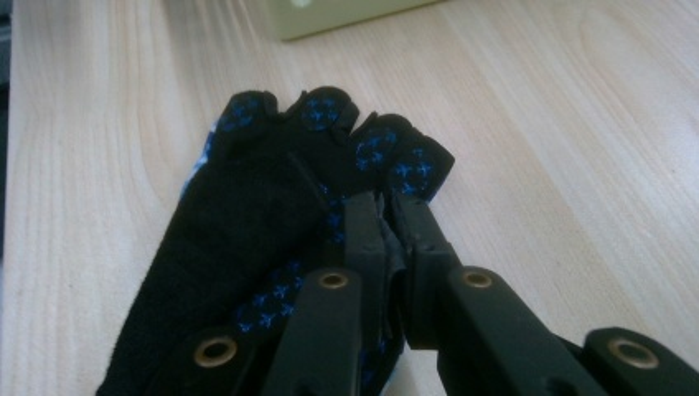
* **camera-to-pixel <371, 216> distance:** 8.7 cm
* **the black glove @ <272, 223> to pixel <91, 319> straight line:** 7.4 cm
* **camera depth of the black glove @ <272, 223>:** 8.6 cm
